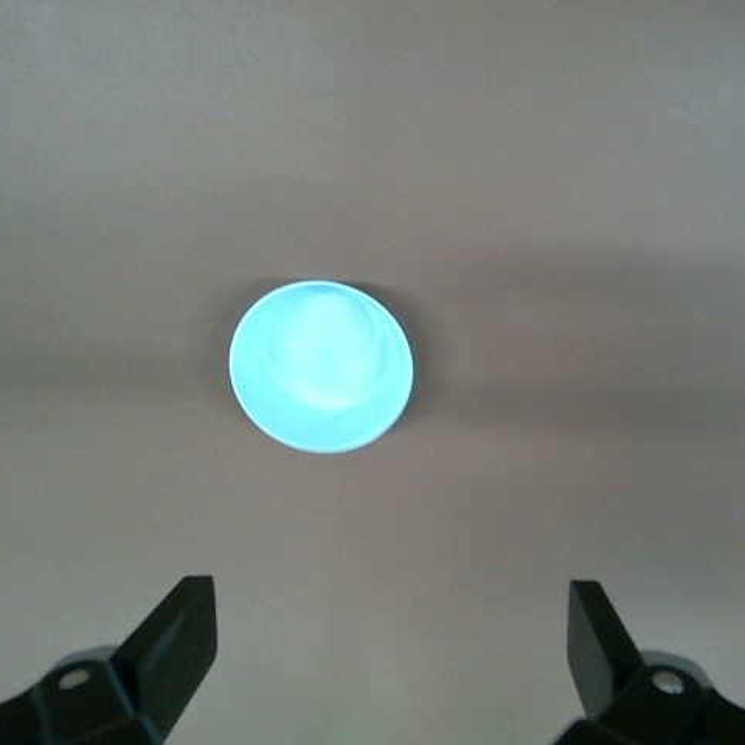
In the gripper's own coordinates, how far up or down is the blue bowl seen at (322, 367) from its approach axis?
Move 1.3 in up.
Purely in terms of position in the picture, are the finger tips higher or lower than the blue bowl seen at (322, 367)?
In the picture, the finger tips appear lower than the blue bowl seen at (322, 367).
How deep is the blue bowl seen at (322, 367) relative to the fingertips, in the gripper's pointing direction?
That'd be 11.1 in.
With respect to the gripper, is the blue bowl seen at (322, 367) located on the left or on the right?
That's left.
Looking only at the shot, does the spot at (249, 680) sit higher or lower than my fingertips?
In the shot, the spot at (249, 680) appears lower than the fingertips.
